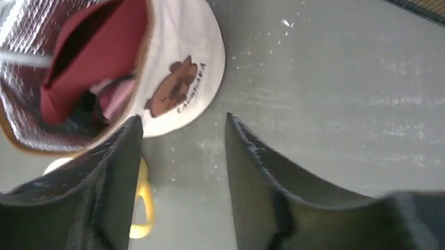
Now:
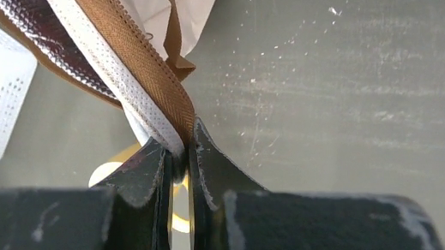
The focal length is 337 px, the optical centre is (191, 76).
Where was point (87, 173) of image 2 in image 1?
hidden
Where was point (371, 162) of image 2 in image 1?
[328, 175]
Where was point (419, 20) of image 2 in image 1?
[365, 31]
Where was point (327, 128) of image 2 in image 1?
[283, 139]
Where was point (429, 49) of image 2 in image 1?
[377, 58]
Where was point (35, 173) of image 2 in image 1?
[4, 187]
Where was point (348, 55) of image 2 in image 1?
[301, 65]
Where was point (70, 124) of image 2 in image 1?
hidden
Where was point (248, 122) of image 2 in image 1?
[207, 132]
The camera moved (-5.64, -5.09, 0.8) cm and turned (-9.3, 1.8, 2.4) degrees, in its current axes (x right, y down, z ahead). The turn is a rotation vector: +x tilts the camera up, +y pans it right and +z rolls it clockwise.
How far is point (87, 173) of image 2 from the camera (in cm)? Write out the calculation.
In image 1: hidden, so can't triangulate
Estimated depth ≈ 47.3 cm
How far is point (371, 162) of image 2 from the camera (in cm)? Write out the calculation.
In image 1: (328, 175)
Lens distortion: small
With the camera's turn undone = (328, 175) rotated by (9.3, -1.8, -2.4) degrees = (314, 112)
Disparity in x = 314 - 371 = -57 px
Pixels from centre = 314 - 191 = 123 px
Depth = (focal length · move right - pixels from centre · move ahead) / disparity = (337 · (-5.64) - 123 · 0.8) / (-57) = (-1900.68 - 98.4) / (-57) = -1999.08 / (-57) = 35.1 cm
